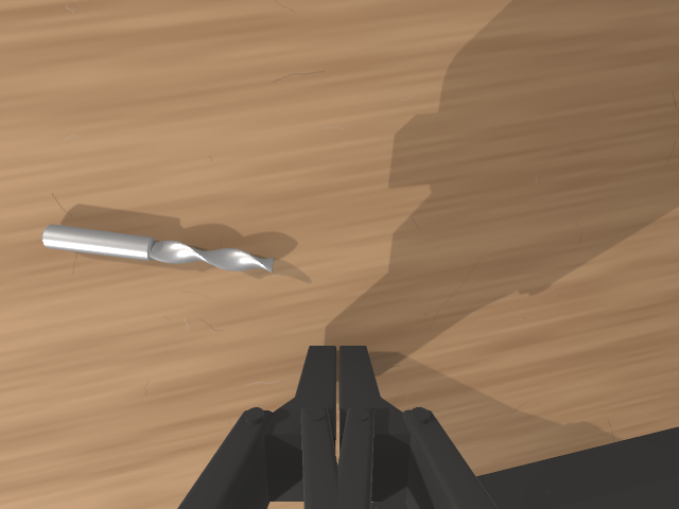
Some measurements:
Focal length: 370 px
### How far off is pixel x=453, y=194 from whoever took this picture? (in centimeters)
12.8

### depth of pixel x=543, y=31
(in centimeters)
12.1

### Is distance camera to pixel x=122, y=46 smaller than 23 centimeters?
yes

